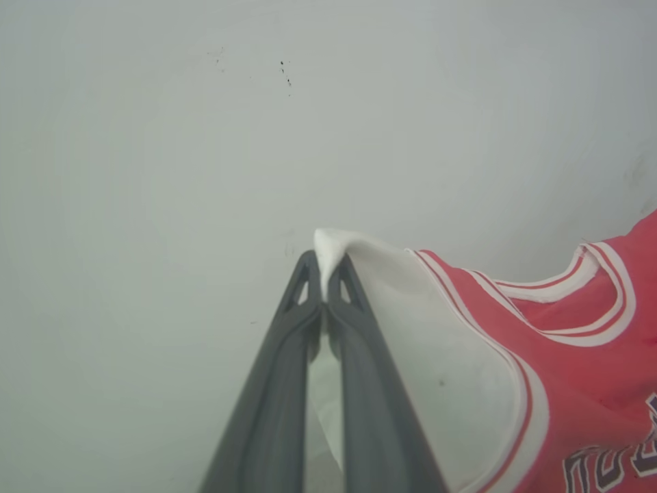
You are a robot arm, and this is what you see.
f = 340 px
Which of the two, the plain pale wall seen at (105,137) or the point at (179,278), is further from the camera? point at (179,278)
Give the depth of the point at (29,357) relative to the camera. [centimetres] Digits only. 54.0
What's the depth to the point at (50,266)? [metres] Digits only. 0.505
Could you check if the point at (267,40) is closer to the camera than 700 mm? yes
